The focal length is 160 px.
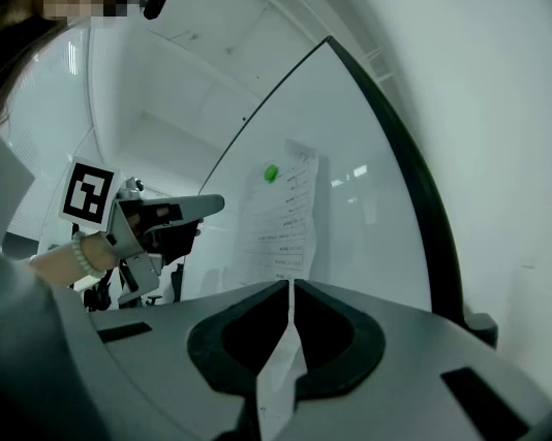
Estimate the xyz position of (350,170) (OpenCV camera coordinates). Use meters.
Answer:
(0.074, -0.048, 0.138)

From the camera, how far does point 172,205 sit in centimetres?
17.0

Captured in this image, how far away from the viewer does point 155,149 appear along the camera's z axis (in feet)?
8.442

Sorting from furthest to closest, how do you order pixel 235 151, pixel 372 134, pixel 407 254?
pixel 235 151
pixel 372 134
pixel 407 254

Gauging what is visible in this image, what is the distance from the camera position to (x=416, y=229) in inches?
3.31

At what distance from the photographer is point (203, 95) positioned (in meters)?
2.008

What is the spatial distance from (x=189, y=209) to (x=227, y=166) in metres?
0.461

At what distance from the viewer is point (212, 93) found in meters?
1.983

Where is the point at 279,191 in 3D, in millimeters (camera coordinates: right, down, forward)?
(5, -44, 235)

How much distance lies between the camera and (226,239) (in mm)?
373

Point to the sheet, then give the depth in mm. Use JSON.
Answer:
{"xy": [290, 211], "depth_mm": 200}

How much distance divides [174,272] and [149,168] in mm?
2019

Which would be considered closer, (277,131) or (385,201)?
(385,201)

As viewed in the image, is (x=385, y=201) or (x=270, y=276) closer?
(x=385, y=201)

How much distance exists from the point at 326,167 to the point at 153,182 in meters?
3.520

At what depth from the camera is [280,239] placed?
20.2 cm

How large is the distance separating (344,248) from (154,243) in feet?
0.729

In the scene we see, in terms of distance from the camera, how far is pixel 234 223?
35.7 centimetres
